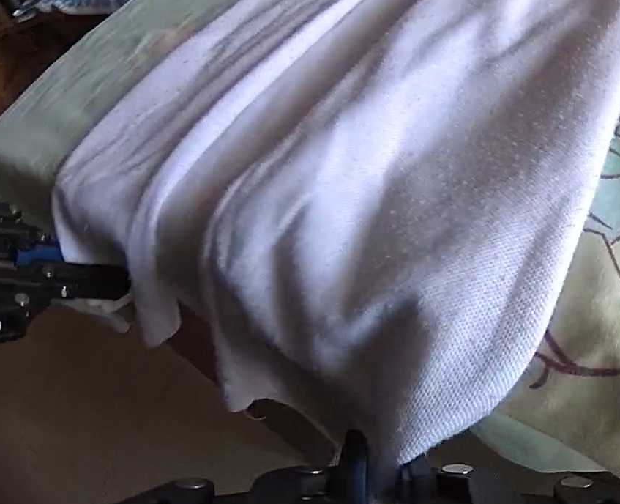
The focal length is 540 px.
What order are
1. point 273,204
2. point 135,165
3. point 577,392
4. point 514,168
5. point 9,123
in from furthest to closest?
point 9,123 > point 135,165 > point 273,204 > point 514,168 > point 577,392

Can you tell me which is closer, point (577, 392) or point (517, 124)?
point (577, 392)

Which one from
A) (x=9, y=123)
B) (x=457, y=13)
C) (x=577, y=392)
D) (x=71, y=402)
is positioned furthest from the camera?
(x=71, y=402)

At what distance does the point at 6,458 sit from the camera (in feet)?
3.802

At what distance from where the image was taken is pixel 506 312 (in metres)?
0.103

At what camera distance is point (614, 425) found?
100 mm

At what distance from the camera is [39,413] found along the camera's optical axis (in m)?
1.205

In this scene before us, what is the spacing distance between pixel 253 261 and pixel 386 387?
0.185 ft

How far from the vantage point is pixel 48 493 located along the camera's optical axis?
3.427ft

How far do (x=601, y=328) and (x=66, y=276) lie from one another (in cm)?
20.6

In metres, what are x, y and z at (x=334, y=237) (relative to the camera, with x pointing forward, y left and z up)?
(0.141, -0.006, 0.004)

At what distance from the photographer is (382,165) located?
15.0 centimetres

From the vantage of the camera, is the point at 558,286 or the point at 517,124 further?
the point at 517,124

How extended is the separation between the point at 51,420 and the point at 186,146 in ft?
3.990

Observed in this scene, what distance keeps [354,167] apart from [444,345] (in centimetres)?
6.8

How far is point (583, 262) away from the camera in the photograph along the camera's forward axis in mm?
124

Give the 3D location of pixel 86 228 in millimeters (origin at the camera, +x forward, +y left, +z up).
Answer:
(227, 99, 12)

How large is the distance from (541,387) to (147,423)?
1078 mm

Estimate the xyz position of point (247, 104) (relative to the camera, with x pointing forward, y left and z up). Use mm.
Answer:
(208, 25, 58)

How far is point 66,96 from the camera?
35.7 cm

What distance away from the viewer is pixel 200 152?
201 mm

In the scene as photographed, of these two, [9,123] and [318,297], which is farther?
[9,123]

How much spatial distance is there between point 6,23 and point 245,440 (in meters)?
1.057
